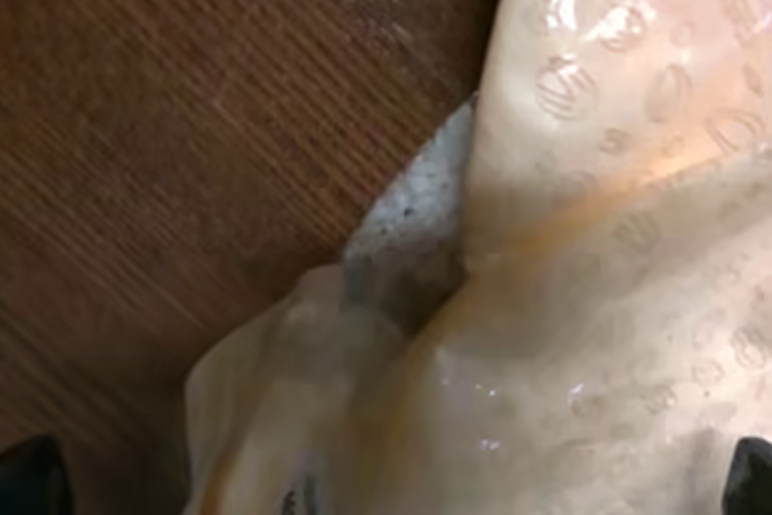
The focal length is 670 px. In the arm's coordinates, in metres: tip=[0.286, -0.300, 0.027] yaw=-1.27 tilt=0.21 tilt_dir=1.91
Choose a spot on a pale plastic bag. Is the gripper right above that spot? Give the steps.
Pale plastic bag: at (760, 207)
Going straight down, the gripper lands at: (435, 337)
Gap right in the image ≈ 0.048 m
Gap up in the image ≈ 0.033 m
Image right, in the arm's axes = (cos(yaw), sin(yaw)) = (cos(-1.27), sin(-1.27)) = (0.296, -0.955)
Image up, in the arm's axes = (-sin(yaw), cos(yaw)) = (0.955, 0.296)
Move = gap right × image right + gap up × image up = 0.048 × (0.296, -0.955) + 0.033 × (0.955, 0.296) = (0.046, -0.036) m
Goal = tip + move = (0.286, -0.300) + (0.046, -0.036) = (0.332, -0.336) m
Length of the move = √(0.046² + (-0.036)²) = 0.058 m
Lined up (within 0.02 m)? 0.058 ≥ 0.02, so no
